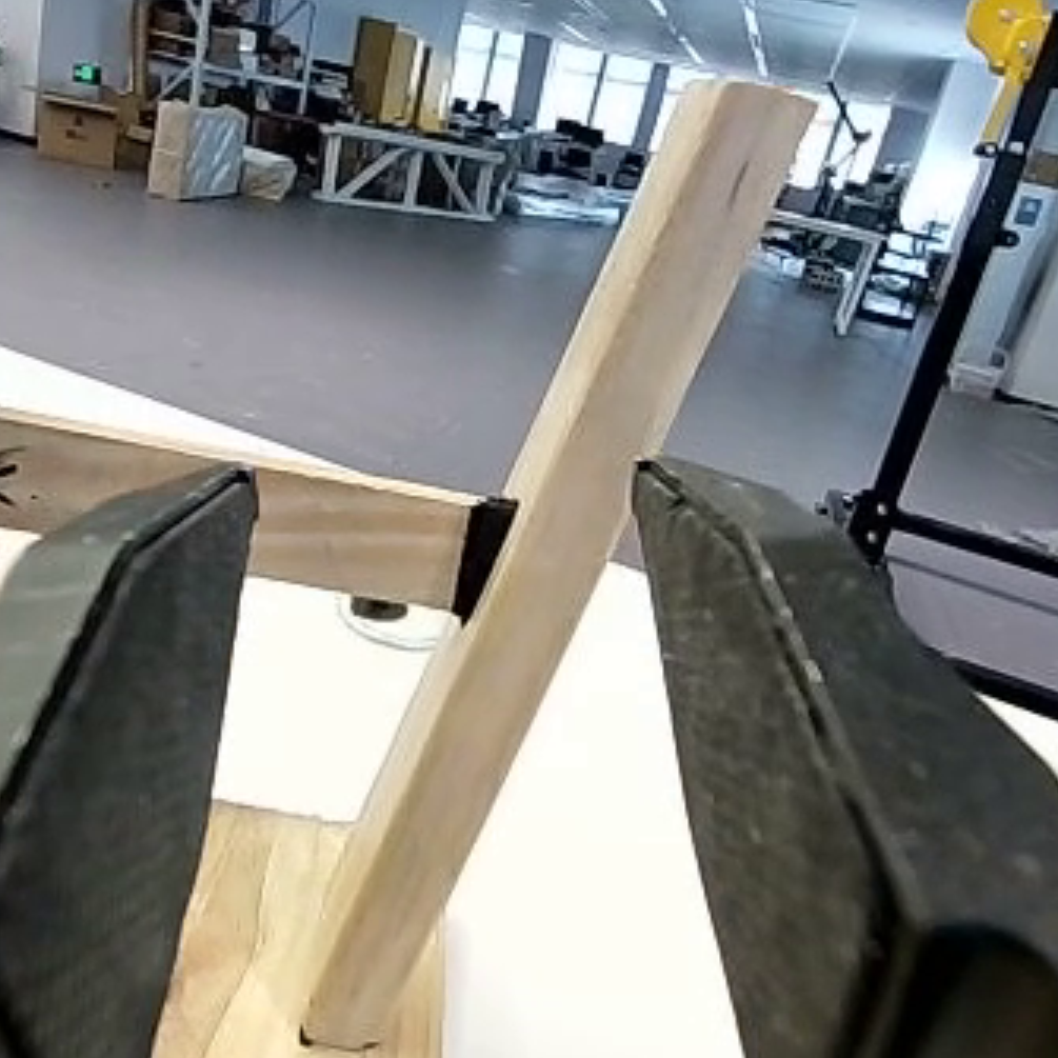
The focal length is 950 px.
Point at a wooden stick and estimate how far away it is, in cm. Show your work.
Location: (718, 168)
Endpoints: (320, 1040), (756, 86)
Size in the image = √((756 - 320)² + (1040 - 86)²) = 1049 px
True size ≈ 20.9 cm
Depth = focal length · true size / size in the image = 950 · 20.9 / 1049 = 18.9 cm
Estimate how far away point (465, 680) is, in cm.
19.1
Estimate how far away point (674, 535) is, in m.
0.087
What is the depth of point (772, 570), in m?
0.071
